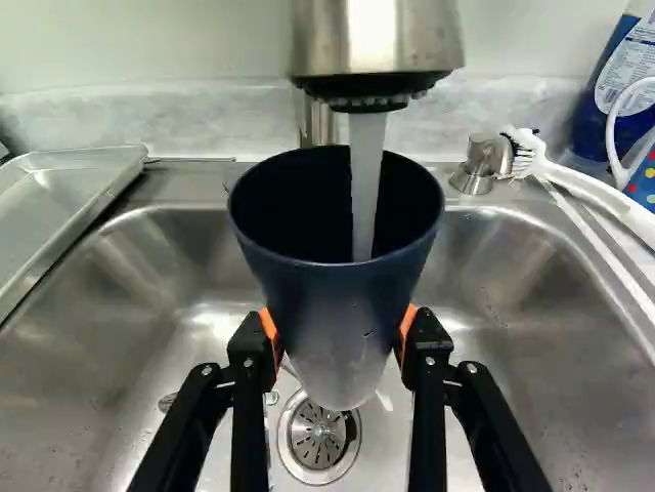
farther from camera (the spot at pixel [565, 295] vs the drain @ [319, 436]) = drain @ [319, 436]
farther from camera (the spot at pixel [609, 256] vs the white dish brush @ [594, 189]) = white dish brush @ [594, 189]
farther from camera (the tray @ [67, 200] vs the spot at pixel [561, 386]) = tray @ [67, 200]
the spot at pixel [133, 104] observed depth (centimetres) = 33
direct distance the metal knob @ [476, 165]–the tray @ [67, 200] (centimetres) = 52
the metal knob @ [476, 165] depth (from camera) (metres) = 0.30
